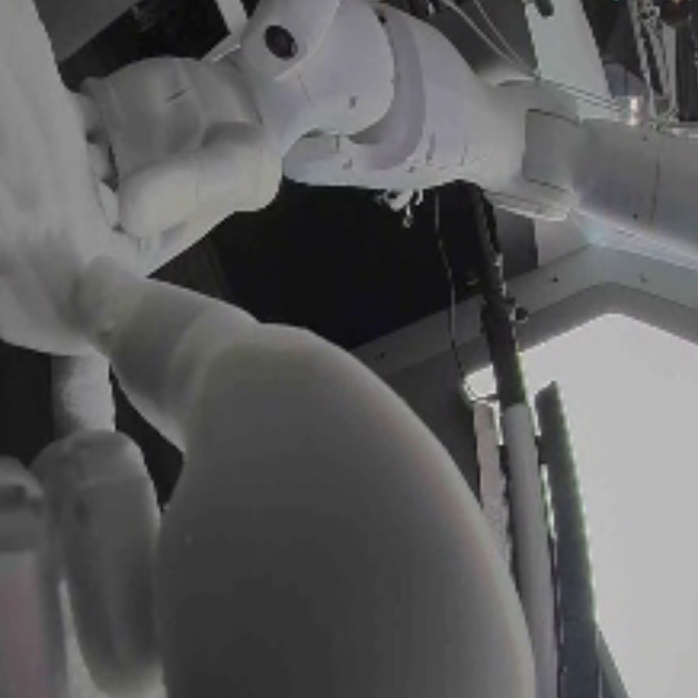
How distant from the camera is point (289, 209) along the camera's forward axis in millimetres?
2855

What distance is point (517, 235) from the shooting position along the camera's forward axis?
2875 mm

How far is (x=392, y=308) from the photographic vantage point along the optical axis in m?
3.107

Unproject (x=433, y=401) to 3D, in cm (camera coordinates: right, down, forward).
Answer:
(47.4, 22.1, 244.5)

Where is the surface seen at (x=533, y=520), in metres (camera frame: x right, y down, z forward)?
(0.255, 0.168, 0.559)

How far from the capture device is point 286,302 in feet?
9.905

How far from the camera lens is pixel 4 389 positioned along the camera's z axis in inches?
24.00

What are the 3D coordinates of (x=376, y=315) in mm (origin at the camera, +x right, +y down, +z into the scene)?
(194, -187, 3110)

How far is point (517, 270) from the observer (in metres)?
2.960

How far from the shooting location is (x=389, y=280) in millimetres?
3050

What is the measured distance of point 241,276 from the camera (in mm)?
2937

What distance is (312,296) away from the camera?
302.8 centimetres
